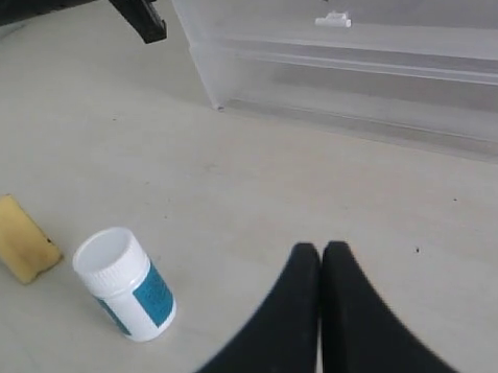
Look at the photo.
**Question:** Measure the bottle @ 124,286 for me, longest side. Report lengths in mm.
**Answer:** Roughly 76 millimeters.

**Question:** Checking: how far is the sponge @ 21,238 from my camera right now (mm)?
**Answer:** About 393 millimeters from the camera.

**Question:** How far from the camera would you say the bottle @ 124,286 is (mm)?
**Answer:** Somewhere near 296 millimeters.

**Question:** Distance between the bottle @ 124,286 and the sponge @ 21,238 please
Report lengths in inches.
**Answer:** Somewhere around 6.0 inches.

